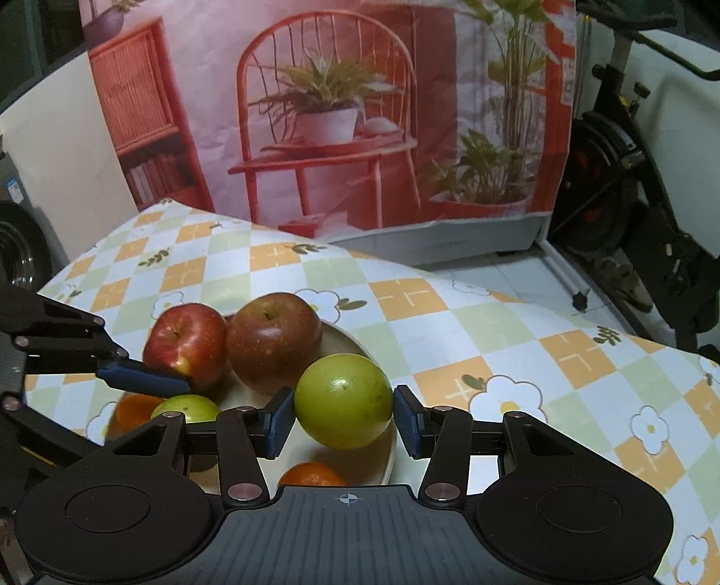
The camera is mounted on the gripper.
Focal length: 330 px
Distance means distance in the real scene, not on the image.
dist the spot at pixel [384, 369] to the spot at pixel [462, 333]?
7.1 cm

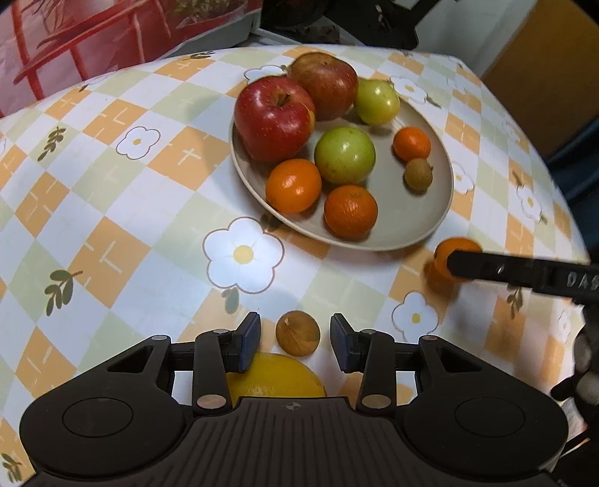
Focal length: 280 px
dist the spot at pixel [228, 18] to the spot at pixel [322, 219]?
105.1 cm

